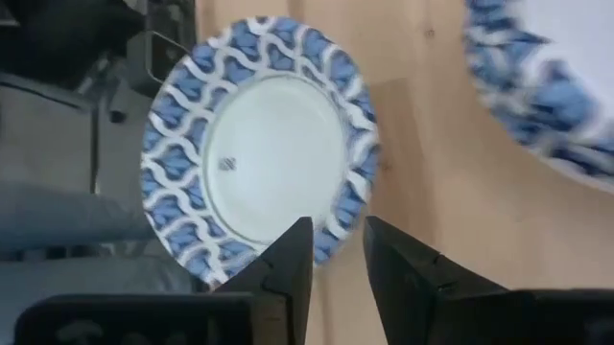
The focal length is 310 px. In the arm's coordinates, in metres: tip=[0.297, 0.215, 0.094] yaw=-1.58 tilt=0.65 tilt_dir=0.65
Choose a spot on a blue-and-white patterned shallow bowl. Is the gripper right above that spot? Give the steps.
Blue-and-white patterned shallow bowl: at (554, 116)
Where the gripper would land: (391, 222)
Gap right in the image ≈ 0.073 m
Gap up in the image ≈ 0.039 m
Image right, in the arm's axes = (cos(yaw), sin(yaw)) = (cos(-1.58), sin(-1.58)) = (-0.009, -1.000)
Image up, in the arm's axes = (-sin(yaw), cos(yaw)) = (1.000, -0.009)
Move = gap right * image right + gap up * image up = 0.073 * (-0.009, -1.000) + 0.039 * (1.000, -0.009) = (0.038, -0.073) m
Target = tip + move = (0.297, 0.215) + (0.038, -0.073) = (0.335, 0.142) m
Distance to move = sqrt(0.038^2 + (-0.073)^2) = 0.082 m
Lined up (within 0.02 m)? 0.082 >= 0.02, so no
